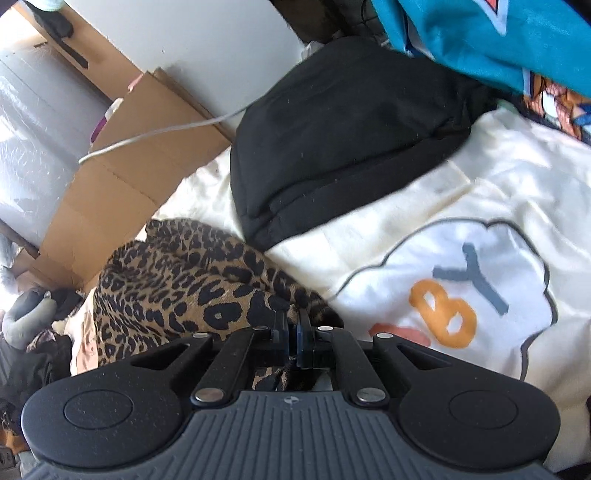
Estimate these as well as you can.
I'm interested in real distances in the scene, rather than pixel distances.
[INFO] spatial distance the point at (250, 336) to the point at (273, 352): 1 cm
[INFO] more distant: the point at (264, 228) or the point at (102, 226): the point at (102, 226)
[INFO] sensor-to-point at (505, 343) distance: 10 cm
[INFO] distant one of the point at (323, 271), the point at (250, 336): the point at (323, 271)
[INFO] further back: the point at (332, 173) or the point at (273, 352): the point at (332, 173)
